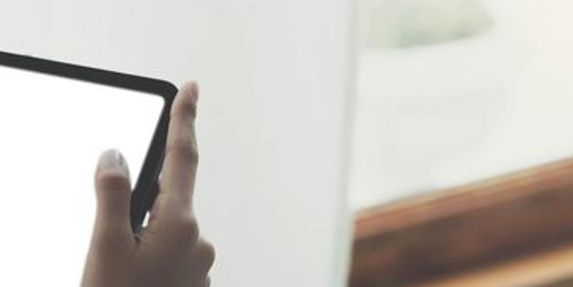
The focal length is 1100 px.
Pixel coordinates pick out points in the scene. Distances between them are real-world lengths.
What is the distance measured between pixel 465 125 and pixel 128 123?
0.70 meters

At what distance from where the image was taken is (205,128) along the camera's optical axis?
3.29 ft

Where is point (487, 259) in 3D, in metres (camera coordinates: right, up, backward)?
(0.24, -0.14, -1.32)

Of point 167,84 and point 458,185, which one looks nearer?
point 167,84

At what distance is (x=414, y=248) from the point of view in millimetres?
1270

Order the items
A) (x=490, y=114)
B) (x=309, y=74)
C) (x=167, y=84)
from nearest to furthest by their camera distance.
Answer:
1. (x=167, y=84)
2. (x=309, y=74)
3. (x=490, y=114)

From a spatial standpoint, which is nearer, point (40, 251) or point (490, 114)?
point (40, 251)

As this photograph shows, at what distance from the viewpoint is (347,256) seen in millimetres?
1115

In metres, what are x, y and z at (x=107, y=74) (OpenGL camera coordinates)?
(-0.10, 0.04, -0.60)

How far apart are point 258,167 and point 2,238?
447 millimetres

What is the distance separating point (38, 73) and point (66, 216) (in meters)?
0.08

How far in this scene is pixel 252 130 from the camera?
1.02 metres

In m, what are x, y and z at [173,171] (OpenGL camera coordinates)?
(-0.06, -0.01, -0.55)

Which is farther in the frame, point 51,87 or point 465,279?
point 465,279

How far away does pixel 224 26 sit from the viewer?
3.18 feet

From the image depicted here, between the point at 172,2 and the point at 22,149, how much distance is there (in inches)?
13.8

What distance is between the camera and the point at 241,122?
1010 mm

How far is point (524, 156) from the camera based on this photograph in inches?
51.1

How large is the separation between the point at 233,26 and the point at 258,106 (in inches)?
3.2

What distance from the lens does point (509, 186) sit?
1.30 m

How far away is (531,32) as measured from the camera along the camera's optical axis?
1.24 metres

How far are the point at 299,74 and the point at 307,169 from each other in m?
0.10

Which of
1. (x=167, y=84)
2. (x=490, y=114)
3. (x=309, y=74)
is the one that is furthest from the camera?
(x=490, y=114)
